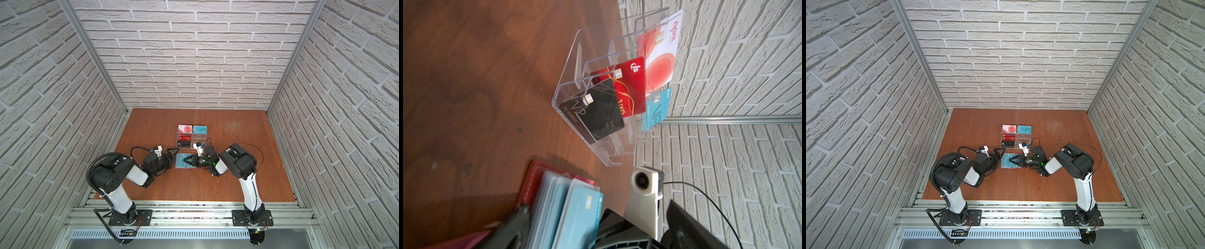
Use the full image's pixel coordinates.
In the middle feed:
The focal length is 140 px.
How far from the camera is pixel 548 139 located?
122mm

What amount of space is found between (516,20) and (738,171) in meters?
0.934

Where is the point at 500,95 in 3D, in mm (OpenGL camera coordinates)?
(-58, 19, -83)

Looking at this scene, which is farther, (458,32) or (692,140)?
(692,140)

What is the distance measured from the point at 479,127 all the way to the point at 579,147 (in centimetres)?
11.2

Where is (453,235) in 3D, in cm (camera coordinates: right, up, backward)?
(-6.6, -4.5, -6.3)

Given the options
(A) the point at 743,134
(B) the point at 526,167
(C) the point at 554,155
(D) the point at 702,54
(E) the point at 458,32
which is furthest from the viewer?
(A) the point at 743,134

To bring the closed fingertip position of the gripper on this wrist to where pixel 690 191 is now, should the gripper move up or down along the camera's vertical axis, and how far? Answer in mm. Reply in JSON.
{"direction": "down", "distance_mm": 227}

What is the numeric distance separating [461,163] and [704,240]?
116 mm

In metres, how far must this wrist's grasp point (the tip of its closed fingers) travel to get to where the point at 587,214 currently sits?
0.030

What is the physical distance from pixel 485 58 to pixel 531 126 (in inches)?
1.81

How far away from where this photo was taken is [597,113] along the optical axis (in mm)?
154

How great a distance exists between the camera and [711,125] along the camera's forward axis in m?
0.764

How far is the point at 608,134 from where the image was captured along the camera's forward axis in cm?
19.5

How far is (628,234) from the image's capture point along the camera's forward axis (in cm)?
15.6

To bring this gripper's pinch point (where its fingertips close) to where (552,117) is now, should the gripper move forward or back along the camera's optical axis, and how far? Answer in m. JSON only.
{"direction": "forward", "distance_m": 0.033}

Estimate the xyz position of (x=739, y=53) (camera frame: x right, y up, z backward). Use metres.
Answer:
(0.457, 0.231, -0.452)

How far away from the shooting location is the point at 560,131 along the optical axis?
0.457ft

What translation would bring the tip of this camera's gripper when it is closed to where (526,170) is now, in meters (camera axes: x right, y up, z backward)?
(-0.051, 0.023, -0.008)

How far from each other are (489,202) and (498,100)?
5.4cm

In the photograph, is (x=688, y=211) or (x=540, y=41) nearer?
(x=540, y=41)

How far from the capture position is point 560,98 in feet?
0.420

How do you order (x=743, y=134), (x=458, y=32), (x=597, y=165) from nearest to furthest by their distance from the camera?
(x=458, y=32)
(x=597, y=165)
(x=743, y=134)

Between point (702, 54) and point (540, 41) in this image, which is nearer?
point (540, 41)

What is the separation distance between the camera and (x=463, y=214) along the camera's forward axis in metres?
0.067

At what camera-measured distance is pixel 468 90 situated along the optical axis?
6.9 cm

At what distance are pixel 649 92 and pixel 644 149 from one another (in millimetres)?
665
